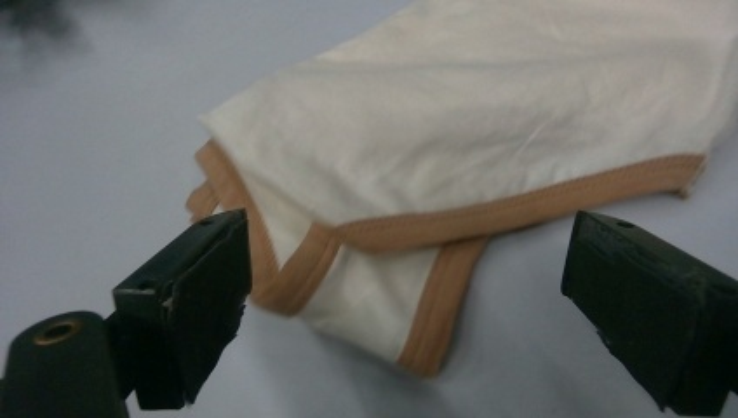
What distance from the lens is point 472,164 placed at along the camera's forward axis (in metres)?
0.156

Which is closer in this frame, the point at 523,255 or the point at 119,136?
the point at 523,255

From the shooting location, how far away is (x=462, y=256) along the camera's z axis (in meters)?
0.133

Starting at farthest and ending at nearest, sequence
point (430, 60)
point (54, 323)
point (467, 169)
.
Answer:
point (430, 60) → point (467, 169) → point (54, 323)

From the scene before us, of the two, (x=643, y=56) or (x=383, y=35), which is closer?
(x=643, y=56)

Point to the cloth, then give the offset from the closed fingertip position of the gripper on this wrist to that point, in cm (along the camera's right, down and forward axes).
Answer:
(488,148), offset (4.2, -3.4, 4.7)

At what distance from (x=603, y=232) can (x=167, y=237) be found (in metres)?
0.158

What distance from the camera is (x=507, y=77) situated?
0.181 metres

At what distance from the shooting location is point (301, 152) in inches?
6.57

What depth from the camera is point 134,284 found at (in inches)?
2.41

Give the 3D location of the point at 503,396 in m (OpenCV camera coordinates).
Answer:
(0.041, 0.056, 0.112)

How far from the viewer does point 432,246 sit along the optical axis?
0.139 meters

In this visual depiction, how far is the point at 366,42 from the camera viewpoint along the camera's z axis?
0.695 ft

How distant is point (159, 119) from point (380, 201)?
137 mm

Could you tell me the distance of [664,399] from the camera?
0.065 m

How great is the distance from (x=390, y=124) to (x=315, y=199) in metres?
0.050

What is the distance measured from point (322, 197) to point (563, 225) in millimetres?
92

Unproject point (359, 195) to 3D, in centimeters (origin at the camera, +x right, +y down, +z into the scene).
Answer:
(-0.3, -0.6, 15.5)
